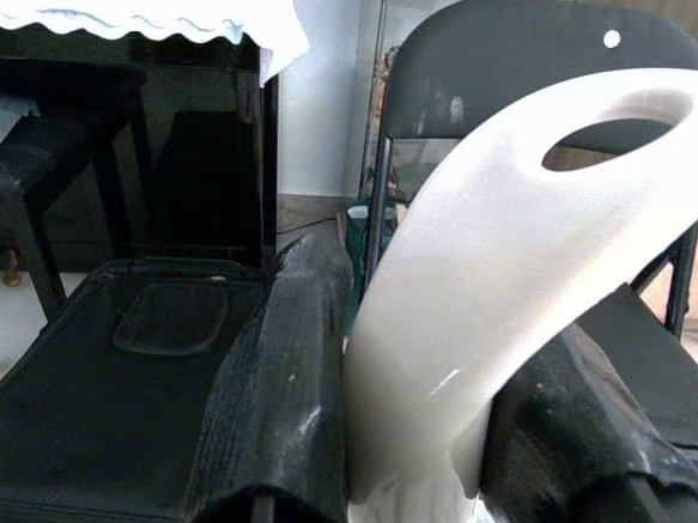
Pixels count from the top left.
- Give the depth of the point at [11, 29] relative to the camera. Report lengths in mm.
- Roughly 595 millimeters
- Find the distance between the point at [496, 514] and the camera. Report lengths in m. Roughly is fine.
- Roughly 0.07 meters
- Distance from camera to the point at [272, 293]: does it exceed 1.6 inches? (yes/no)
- Yes
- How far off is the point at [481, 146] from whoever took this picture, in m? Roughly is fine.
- Roughly 0.06 meters
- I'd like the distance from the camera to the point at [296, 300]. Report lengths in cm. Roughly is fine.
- Roughly 6 centimeters
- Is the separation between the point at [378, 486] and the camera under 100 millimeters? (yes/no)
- Yes
